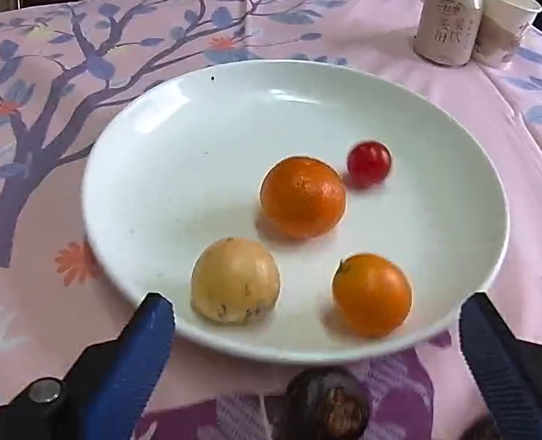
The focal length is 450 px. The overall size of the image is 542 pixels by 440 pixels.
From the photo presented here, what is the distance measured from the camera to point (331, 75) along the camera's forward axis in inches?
13.83

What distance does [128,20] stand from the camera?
466 mm

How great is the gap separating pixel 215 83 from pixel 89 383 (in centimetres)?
29.3

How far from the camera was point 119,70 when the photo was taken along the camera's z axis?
0.400 meters

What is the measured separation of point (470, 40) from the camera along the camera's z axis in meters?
0.418

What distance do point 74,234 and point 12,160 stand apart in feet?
0.336

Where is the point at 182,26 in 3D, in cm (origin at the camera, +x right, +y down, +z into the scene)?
(-10.2, -21.0, 46.0)

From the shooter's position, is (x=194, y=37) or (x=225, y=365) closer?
(x=225, y=365)

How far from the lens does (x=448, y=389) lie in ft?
0.674

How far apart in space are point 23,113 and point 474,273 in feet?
1.221

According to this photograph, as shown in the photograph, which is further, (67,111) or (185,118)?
(67,111)

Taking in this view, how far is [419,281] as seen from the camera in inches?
9.57

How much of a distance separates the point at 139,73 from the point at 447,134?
280 millimetres

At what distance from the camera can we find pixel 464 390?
204mm

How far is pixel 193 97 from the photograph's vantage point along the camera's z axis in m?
0.330

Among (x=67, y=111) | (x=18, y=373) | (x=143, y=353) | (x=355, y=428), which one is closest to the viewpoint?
(x=143, y=353)

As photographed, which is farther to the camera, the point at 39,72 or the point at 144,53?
the point at 144,53

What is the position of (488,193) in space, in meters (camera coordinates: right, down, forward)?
(0.137, -0.015, 0.262)

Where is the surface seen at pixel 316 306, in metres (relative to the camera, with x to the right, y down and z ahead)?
(0.023, 0.045, 0.230)

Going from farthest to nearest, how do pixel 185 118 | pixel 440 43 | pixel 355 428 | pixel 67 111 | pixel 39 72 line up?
pixel 440 43, pixel 39 72, pixel 67 111, pixel 185 118, pixel 355 428

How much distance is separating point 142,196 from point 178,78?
0.345 ft

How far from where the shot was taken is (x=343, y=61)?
0.425m

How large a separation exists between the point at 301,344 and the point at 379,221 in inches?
4.20
